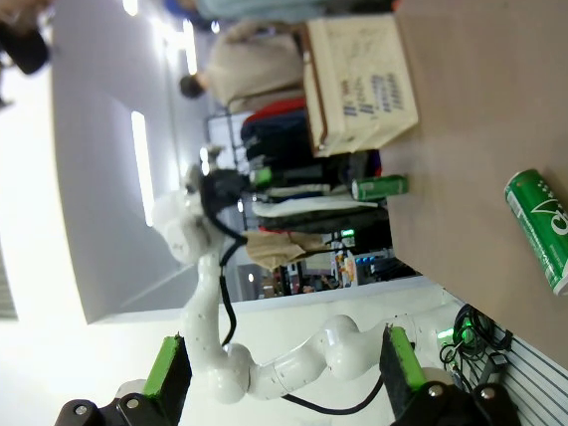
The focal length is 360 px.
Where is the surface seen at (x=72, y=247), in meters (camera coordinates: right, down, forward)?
(-1.198, 0.189, 1.801)

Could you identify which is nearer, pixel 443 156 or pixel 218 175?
pixel 443 156

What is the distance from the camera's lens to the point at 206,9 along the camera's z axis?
6.274ft

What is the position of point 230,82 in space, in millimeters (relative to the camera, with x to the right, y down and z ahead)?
(-343, -850, 2227)

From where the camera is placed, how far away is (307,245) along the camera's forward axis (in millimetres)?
1966

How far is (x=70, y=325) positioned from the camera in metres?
1.736

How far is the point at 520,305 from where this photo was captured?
406 millimetres

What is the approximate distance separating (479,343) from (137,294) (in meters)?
2.282

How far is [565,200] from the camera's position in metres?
0.301

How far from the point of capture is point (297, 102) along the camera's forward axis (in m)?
2.036

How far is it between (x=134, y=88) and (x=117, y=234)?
1606 mm

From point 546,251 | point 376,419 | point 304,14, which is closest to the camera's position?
point 546,251

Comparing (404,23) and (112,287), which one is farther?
(112,287)

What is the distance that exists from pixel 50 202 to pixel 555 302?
2191 millimetres

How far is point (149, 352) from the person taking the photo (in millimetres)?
1674

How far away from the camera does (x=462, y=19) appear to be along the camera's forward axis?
1.431 ft

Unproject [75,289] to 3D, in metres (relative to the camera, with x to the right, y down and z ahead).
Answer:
(-1.154, 0.417, 1.742)

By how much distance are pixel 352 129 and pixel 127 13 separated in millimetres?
3644

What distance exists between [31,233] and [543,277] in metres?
2.293

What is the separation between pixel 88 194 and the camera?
209.0 centimetres

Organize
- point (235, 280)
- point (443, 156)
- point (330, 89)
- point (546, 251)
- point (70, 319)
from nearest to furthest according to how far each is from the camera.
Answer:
point (546, 251) → point (443, 156) → point (330, 89) → point (70, 319) → point (235, 280)

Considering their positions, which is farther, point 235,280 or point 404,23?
point 235,280

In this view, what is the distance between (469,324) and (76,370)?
79.48 inches
